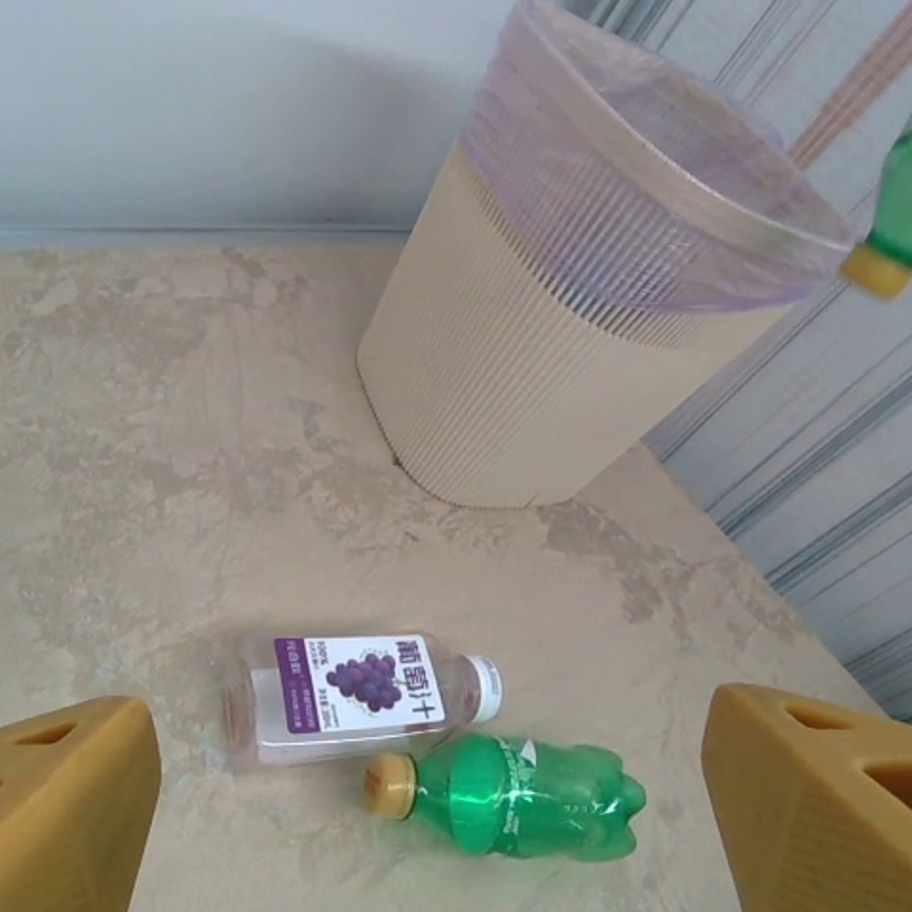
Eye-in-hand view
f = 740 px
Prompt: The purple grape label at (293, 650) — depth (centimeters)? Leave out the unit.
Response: 39.2

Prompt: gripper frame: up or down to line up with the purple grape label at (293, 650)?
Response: down

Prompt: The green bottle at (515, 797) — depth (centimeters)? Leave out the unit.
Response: 37.8

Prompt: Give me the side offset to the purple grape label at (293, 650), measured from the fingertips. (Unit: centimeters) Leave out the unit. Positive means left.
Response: 6.8

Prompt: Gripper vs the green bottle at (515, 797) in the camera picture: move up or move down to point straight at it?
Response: down

